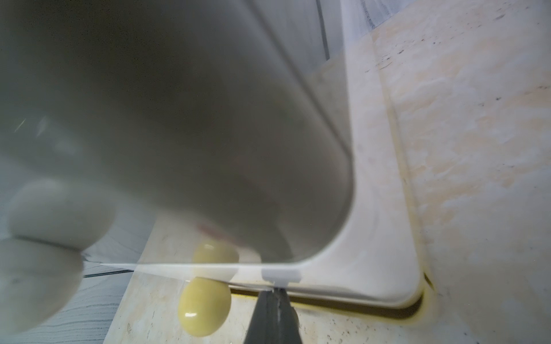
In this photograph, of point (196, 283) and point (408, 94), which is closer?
point (196, 283)

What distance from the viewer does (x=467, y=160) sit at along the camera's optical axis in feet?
0.470

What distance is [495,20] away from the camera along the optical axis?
6.87 inches

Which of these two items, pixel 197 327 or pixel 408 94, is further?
pixel 408 94

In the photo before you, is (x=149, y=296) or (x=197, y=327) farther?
(x=149, y=296)

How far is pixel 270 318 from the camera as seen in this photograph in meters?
0.072

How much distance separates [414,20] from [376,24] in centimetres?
5.7

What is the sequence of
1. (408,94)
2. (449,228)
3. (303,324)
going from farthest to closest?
1. (408,94)
2. (303,324)
3. (449,228)

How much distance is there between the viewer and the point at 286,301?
8.2cm

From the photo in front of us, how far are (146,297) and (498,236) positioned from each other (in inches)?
19.75

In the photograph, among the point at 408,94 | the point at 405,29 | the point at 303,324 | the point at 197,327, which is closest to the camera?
the point at 197,327

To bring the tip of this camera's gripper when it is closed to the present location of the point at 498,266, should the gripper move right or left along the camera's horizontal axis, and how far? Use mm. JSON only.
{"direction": "right", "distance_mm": 132}

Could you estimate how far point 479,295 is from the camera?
4.42 inches

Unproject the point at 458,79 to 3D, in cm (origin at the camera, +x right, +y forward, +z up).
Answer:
(16.7, 17.3, 8.7)

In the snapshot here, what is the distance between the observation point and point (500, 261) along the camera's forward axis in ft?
0.370

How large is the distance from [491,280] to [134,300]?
0.549 metres

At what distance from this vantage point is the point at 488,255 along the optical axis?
11.7 cm

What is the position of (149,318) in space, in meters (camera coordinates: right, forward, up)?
(-0.217, 0.340, -0.224)

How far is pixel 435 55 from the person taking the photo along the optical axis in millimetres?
198

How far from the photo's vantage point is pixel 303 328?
16.6 centimetres

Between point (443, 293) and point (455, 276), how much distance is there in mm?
13

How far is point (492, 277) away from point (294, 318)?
5.02 inches

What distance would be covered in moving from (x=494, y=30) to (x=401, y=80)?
7.1 cm

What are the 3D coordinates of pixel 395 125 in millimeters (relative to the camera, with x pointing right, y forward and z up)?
(123, 193, 54)

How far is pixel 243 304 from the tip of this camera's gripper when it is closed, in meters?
0.152

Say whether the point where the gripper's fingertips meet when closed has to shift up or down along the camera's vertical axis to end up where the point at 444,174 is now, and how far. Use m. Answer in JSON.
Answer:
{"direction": "up", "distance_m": 0.057}

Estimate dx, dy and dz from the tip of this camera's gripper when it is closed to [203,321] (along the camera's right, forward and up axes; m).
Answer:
(-0.037, 0.006, -0.017)
